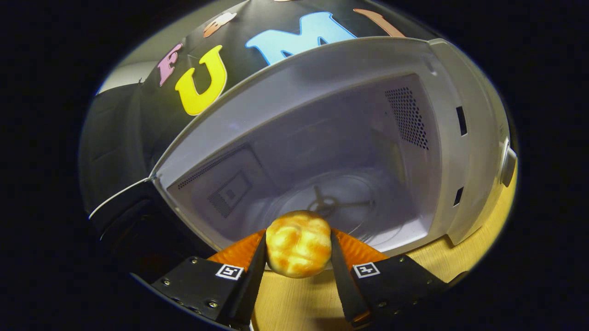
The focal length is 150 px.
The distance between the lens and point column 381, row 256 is 7.3cm.
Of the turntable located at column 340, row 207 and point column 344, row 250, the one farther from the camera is the turntable located at column 340, row 207.
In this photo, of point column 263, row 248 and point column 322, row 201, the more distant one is point column 322, row 201.
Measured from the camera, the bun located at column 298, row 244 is 10.7cm away.
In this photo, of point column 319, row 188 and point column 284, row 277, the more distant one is point column 319, row 188.
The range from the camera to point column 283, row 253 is 10.2cm.
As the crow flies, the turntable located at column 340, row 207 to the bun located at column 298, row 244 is 12.8cm.
